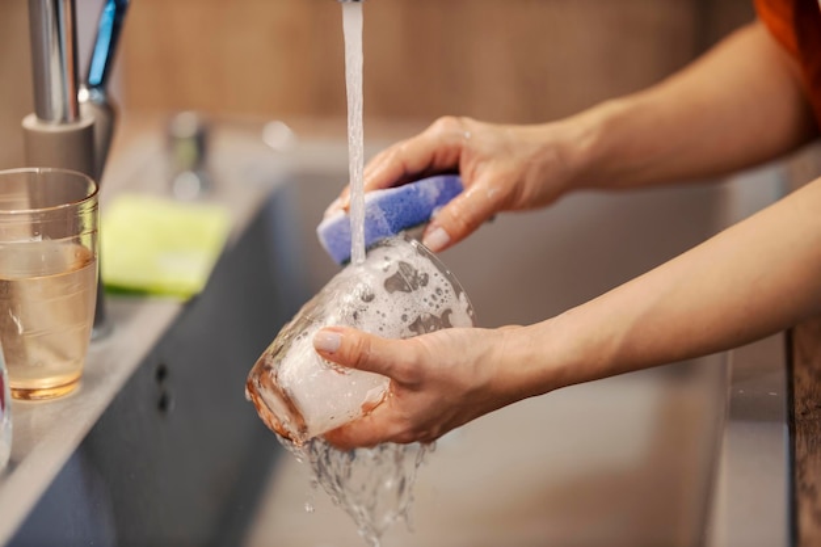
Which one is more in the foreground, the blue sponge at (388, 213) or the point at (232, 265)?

blue sponge at (388, 213)

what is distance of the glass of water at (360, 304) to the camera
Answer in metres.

0.748

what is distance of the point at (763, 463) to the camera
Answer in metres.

0.735

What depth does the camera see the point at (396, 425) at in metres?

0.744

